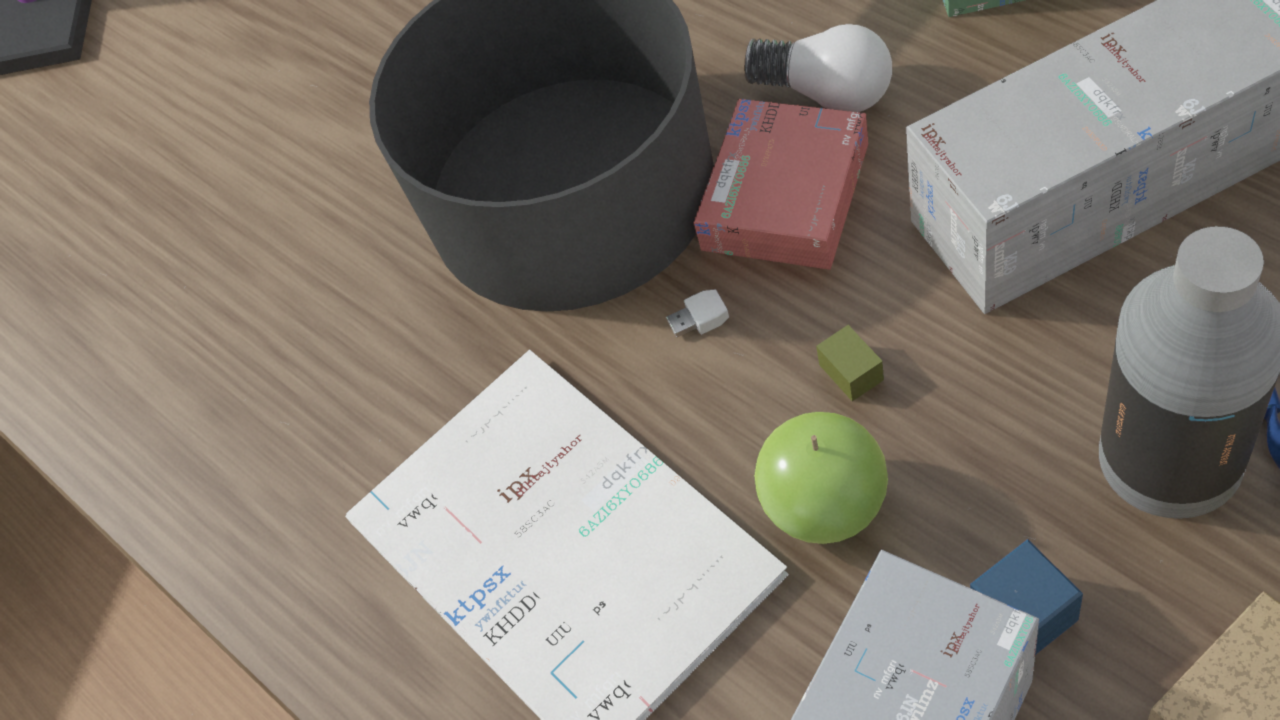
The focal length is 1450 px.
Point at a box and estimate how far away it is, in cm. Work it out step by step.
Location: (782, 183)
Opposite edges: (712, 171), (853, 192)
Apparent size = √((853 − 712)² + (192 − 171)²) = 143 px
Actual size ≈ 7.6 cm
Depth = focal length × actual size ÷ apparent size = 1450 × 7.6 ÷ 143 = 77.1 cm
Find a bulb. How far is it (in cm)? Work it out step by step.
Location: (825, 66)
Opposite edges: (745, 56), (891, 72)
Apparent size = √((891 − 745)² + (72 − 56)²) = 147 px
Actual size ≈ 8.2 cm
Depth = focal length × actual size ÷ apparent size = 1450 × 8.2 ÷ 147 = 80.9 cm
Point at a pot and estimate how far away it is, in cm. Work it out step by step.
Location: (544, 134)
Opposite edges: (384, 156), (711, 156)
Apparent size = 711 − 384 = 327 px
Actual size ≈ 17.2 cm
Depth = focal length × actual size ÷ apparent size = 1450 × 17.2 ÷ 327 = 76.3 cm
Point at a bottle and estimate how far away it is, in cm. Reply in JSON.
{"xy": [1191, 377], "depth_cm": 56.2}
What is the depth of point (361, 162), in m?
0.864
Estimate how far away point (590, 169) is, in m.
0.822
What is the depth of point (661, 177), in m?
0.727
